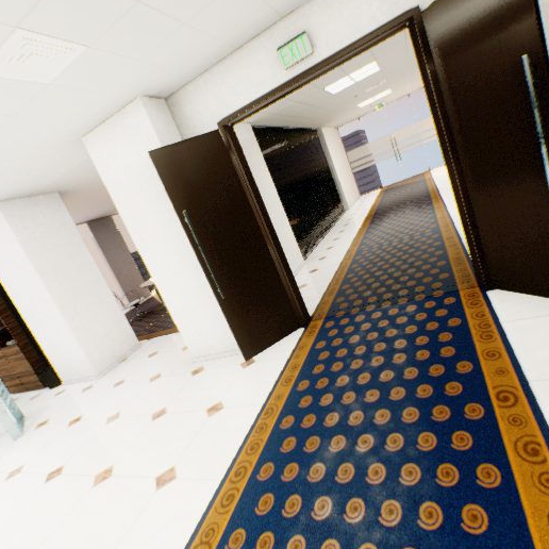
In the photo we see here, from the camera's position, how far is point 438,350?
2.71 m

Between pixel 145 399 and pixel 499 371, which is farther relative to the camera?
pixel 145 399

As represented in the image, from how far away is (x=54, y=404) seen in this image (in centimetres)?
506

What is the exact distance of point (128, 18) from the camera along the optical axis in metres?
2.21

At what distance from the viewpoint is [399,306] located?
12.1ft

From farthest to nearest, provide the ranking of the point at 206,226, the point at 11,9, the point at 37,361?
the point at 37,361 > the point at 206,226 > the point at 11,9

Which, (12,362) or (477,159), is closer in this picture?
(477,159)

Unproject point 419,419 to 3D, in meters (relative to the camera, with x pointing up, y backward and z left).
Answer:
(-0.91, -2.13, -0.90)

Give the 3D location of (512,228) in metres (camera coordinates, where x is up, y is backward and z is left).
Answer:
(0.37, -2.82, -1.94)

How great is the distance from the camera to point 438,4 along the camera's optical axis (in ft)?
8.46

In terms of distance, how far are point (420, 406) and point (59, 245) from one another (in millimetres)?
5584

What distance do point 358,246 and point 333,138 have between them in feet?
26.0

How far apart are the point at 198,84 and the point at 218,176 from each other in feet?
3.14

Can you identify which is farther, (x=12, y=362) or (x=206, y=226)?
(x=12, y=362)

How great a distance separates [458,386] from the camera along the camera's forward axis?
2.27m

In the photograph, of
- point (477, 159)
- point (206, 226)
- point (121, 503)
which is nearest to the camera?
point (121, 503)

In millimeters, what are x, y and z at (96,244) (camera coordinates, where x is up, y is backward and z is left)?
(942, -10621, 5619)

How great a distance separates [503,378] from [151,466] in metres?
2.68

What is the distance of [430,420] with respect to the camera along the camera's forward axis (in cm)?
209

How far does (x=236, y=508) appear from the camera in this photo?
2.03 metres

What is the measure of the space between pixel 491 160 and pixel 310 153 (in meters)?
8.21

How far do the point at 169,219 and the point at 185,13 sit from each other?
1.95 m

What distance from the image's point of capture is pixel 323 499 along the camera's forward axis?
6.12 ft
